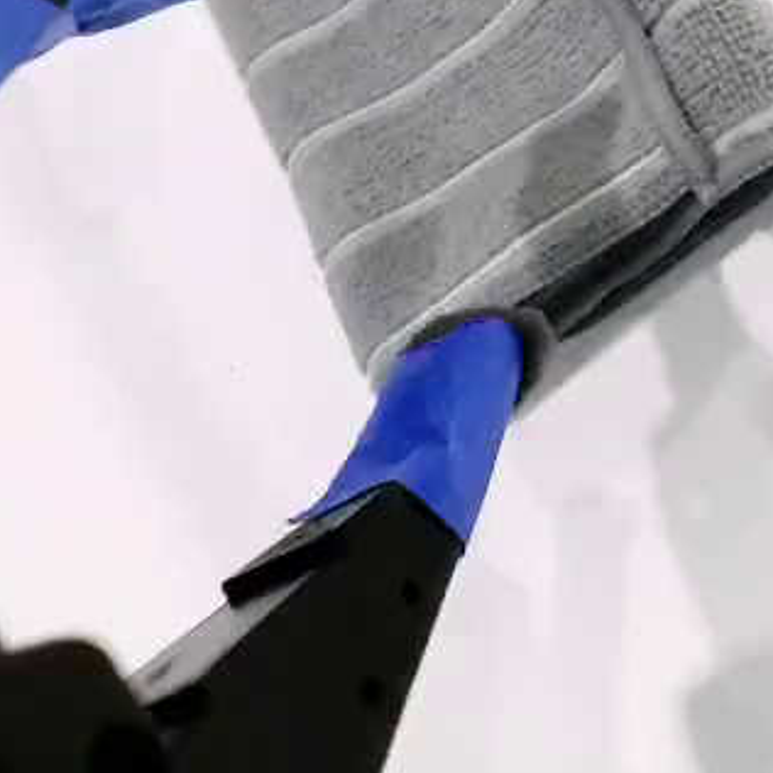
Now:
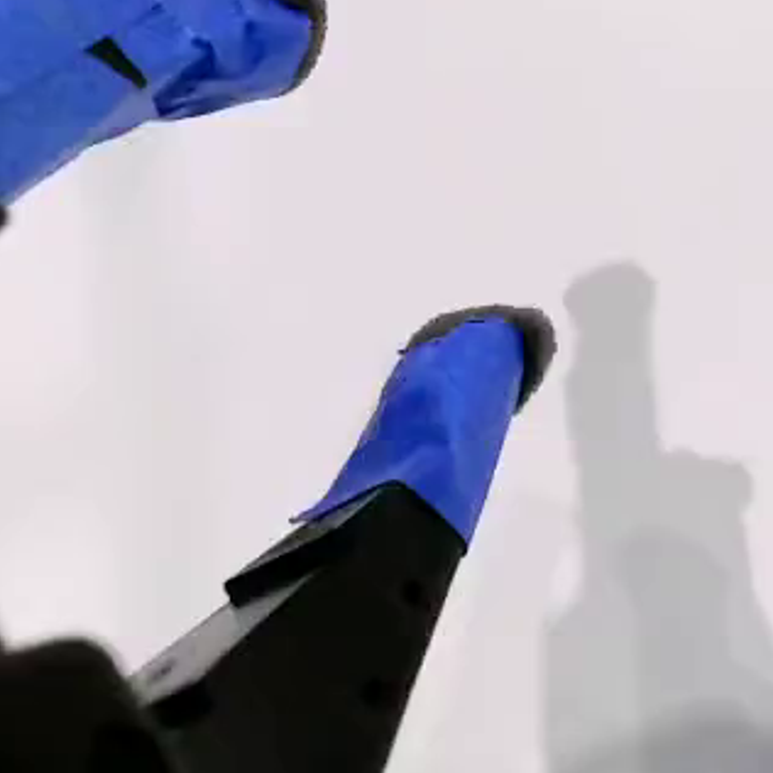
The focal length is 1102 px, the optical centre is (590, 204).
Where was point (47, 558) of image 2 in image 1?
out of view
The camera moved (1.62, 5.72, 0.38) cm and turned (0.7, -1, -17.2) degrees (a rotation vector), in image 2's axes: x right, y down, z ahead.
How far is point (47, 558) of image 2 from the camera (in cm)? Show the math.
Match in image 1: out of view, so can't triangulate
Depth by eye ≈ 27.2 cm
